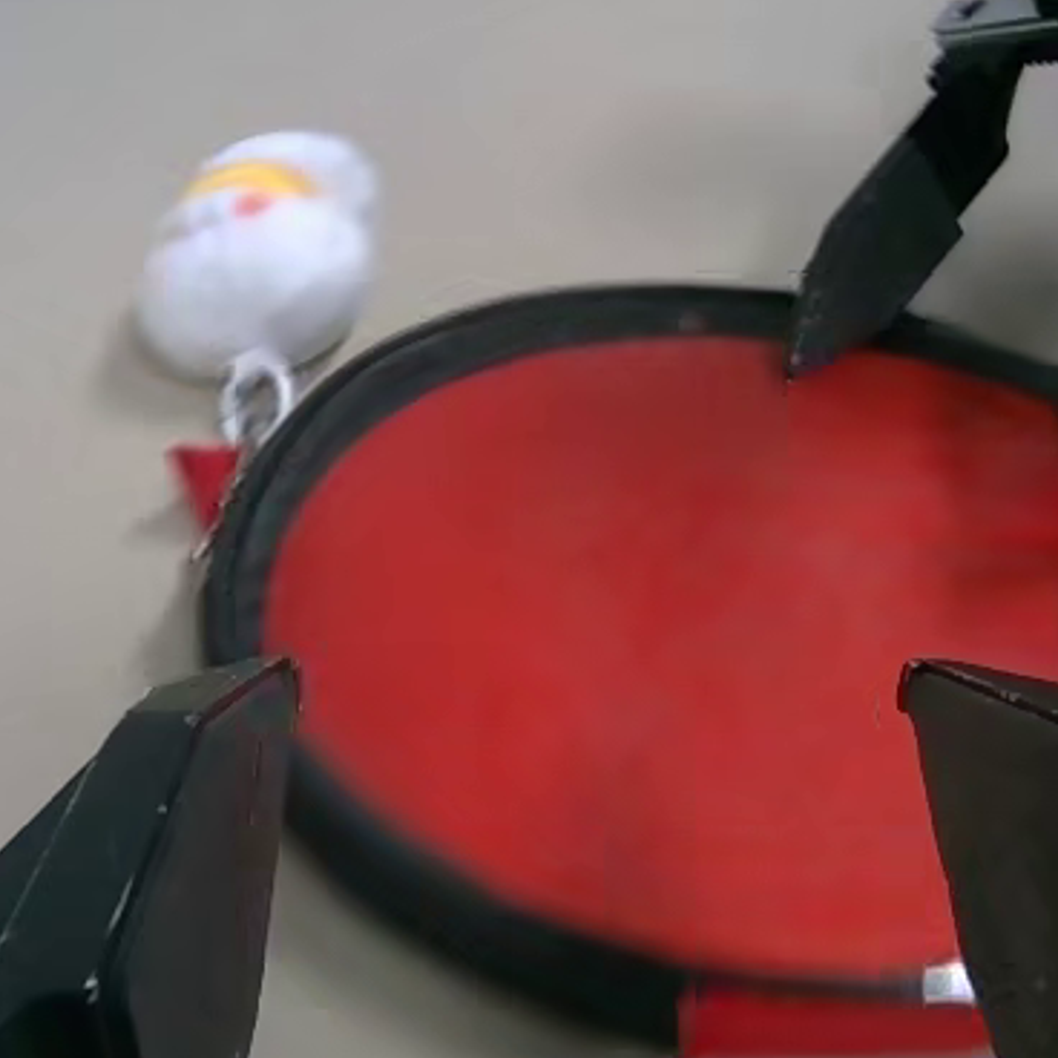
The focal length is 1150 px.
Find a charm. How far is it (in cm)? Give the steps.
Location: (260, 248)
Endpoints: (148, 250), (374, 262)
Size in pixels = √((374 − 148)² + (262 − 250)²) = 226 px
Physical size ≈ 5.2 cm
Distance = focal length × physical size / size in pixels = 1150 × 5.2 / 226 = 26.5 cm
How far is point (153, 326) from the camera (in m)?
0.261
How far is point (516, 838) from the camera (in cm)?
17.5
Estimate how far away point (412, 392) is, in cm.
24.2
